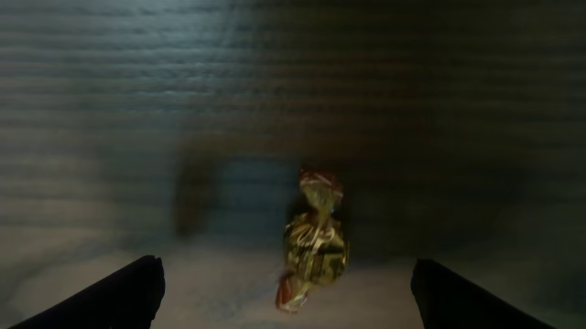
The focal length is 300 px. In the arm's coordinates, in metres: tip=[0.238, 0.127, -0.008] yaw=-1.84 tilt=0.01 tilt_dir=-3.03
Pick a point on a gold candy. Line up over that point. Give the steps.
Gold candy: at (315, 242)
Where the gripper would land: (292, 259)
Error right in the image: about 0.007 m
Error up in the image: about 0.010 m
Image right, in the arm's axes = (cos(yaw), sin(yaw)) = (cos(-1.84), sin(-1.84)) = (-0.266, -0.964)
Image up, in the arm's axes = (-sin(yaw), cos(yaw)) = (0.964, -0.266)
Move = error right * image right + error up * image up = 0.007 * (-0.266, -0.964) + 0.010 * (0.964, -0.266) = (0.008, -0.009) m
Target = tip + move = (0.238, 0.127) + (0.008, -0.009) = (0.246, 0.118) m
Distance to move = sqrt(0.008^2 + (-0.009)^2) = 0.012 m
Lined up before moving (within 0.02 m)? 0.012 < 0.02, so yes
